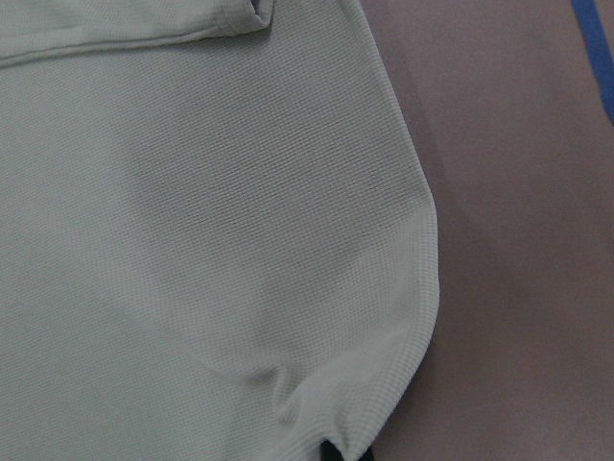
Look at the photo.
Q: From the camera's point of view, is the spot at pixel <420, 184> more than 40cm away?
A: no
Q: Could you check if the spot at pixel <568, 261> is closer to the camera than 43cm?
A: yes
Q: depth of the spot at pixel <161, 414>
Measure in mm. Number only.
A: 249
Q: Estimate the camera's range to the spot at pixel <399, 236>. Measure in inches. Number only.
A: 8.8
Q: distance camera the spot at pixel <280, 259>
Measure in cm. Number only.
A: 23.8
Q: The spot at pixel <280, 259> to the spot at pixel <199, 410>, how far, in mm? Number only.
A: 95
